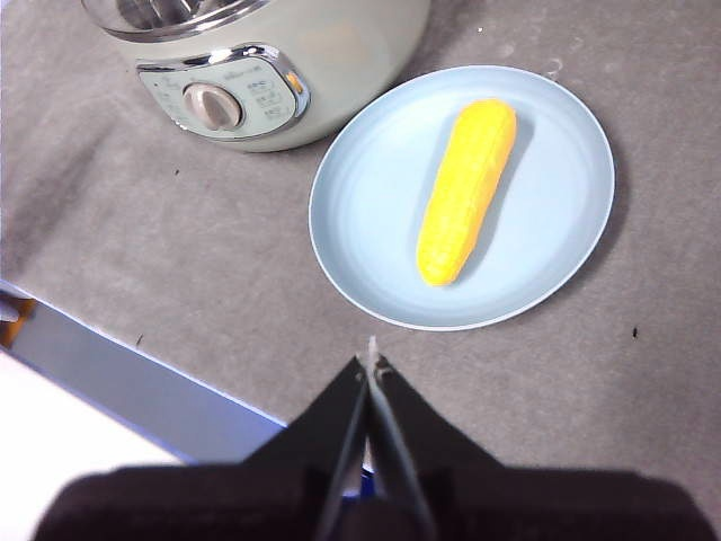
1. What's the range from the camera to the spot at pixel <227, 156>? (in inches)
17.8
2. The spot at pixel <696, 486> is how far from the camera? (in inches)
9.8
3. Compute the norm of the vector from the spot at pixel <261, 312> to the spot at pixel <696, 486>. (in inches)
11.0
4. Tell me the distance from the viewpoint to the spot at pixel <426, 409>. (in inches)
3.9
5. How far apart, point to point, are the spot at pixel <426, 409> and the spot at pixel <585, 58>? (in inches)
14.2
